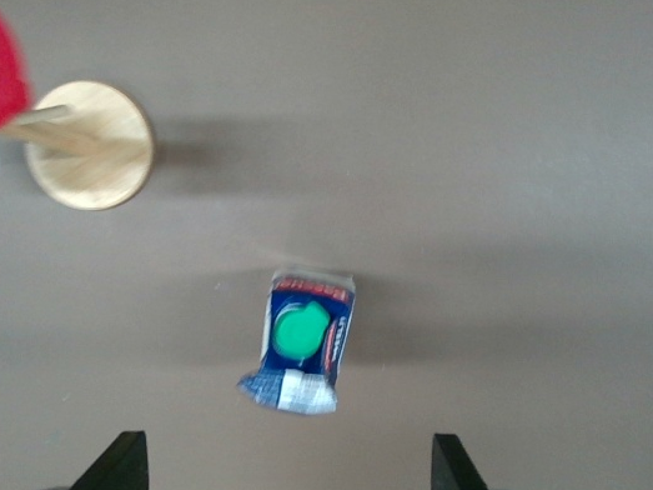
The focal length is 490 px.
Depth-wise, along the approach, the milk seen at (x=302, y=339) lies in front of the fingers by 151 mm.
